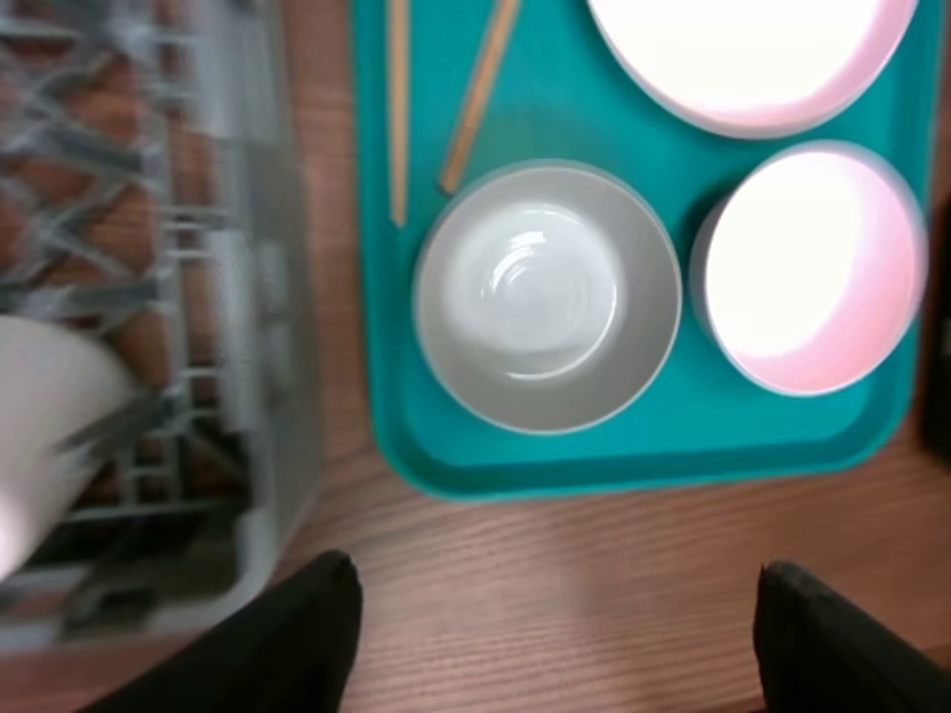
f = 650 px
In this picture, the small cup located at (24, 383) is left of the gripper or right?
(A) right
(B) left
B
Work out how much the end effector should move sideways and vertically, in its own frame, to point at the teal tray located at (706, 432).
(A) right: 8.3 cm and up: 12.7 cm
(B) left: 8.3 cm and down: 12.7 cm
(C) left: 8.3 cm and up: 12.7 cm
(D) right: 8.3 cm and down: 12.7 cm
D
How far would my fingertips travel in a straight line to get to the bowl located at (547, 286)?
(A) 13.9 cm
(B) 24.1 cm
B
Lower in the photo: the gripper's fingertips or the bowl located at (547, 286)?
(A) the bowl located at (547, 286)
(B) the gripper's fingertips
B
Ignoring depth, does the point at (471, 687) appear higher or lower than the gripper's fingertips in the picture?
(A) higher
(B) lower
B
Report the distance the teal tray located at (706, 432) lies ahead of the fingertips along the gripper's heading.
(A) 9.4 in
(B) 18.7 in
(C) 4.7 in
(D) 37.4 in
A
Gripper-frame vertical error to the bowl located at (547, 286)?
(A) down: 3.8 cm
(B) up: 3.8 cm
A
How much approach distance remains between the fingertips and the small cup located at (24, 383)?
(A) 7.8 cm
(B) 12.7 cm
B
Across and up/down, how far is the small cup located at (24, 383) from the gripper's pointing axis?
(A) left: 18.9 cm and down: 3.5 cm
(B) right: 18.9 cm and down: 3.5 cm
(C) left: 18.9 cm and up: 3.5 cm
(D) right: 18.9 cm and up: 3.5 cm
A
